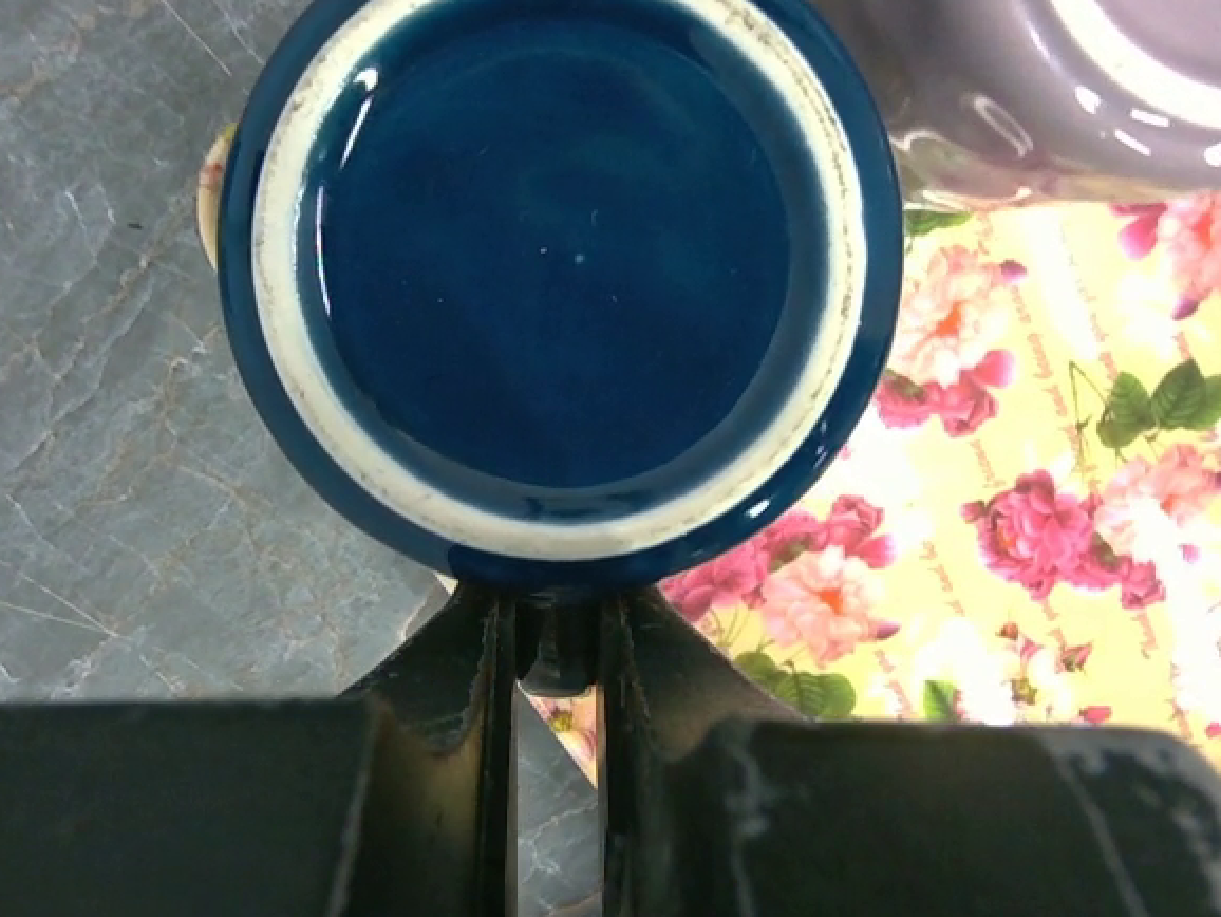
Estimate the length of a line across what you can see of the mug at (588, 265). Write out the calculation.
True size ~ 7.8 cm
Edge pixels: (218, 265), (900, 265)
Apparent size = 900 - 218 = 682 px
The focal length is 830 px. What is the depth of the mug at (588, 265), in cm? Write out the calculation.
Distance from the camera = focal length * true size / apparent size = 830 * 7.8 / 682 = 9.5 cm
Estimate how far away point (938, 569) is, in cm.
20.8
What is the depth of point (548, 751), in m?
0.218
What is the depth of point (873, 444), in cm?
19.8
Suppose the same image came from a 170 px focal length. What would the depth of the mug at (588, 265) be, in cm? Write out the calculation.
Distance from the camera = focal length * true size / apparent size = 170 * 7.8 / 682 = 1.9 cm
